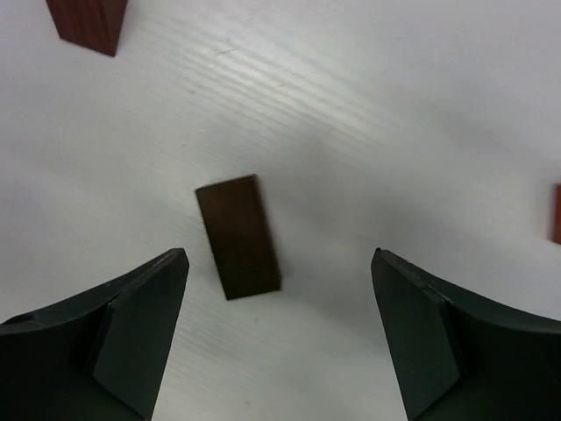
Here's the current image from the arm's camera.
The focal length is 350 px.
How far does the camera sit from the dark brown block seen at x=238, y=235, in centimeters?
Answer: 18.0
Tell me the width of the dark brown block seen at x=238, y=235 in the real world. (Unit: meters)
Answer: 0.033
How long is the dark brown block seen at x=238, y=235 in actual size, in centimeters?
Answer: 6.3
